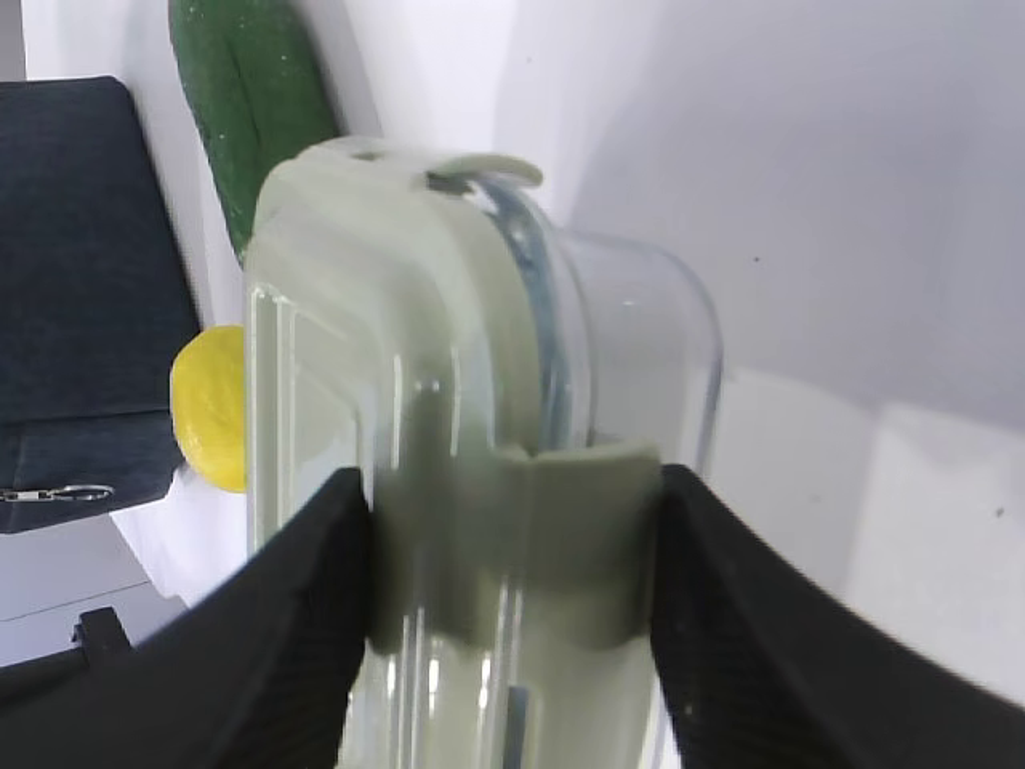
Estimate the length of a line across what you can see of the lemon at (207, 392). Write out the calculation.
True size ≈ 6.1 cm
Edges: (206, 329), (209, 483)
Apparent size = √((209 − 206)² + (483 − 329)²) = 154 px
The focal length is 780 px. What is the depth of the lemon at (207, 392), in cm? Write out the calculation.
Distance from the camera = focal length × true size / apparent size = 780 × 6.1 / 154 = 30.9 cm
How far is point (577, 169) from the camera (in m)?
0.184
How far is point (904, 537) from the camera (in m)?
0.131
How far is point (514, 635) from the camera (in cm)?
9.5
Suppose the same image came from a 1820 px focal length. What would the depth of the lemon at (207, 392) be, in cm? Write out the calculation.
Distance from the camera = focal length × true size / apparent size = 1820 × 6.1 / 154 = 72.1 cm
